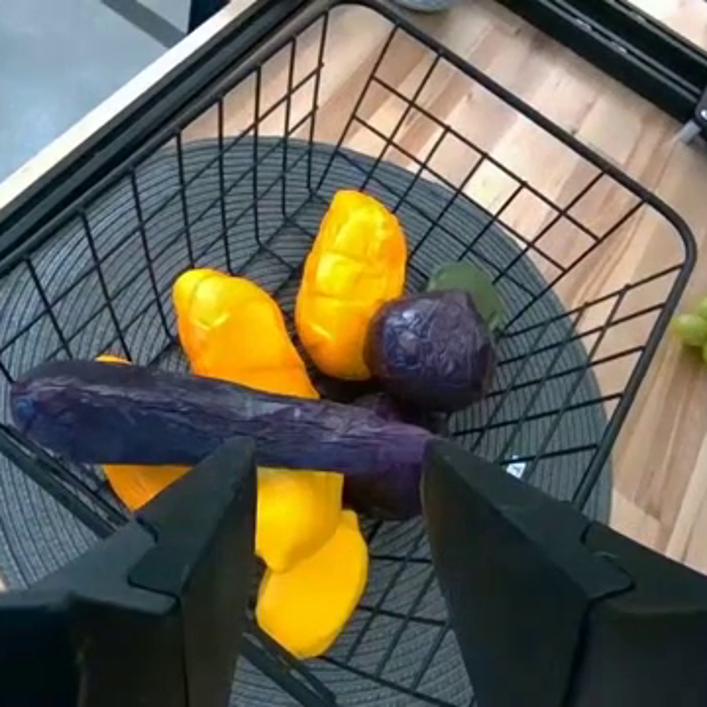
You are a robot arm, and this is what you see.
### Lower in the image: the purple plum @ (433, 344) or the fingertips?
The fingertips

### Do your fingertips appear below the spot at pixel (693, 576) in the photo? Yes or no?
No

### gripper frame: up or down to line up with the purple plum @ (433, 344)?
Down

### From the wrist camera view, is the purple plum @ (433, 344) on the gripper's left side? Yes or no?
No

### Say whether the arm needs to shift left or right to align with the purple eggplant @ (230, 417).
Left

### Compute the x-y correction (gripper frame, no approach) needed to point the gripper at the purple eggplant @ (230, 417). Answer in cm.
3.5 cm to the left, 4.9 cm down

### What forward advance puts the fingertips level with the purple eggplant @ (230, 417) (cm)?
Approx. 12.6 cm

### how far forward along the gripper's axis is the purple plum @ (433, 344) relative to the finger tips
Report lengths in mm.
Approx. 177 mm

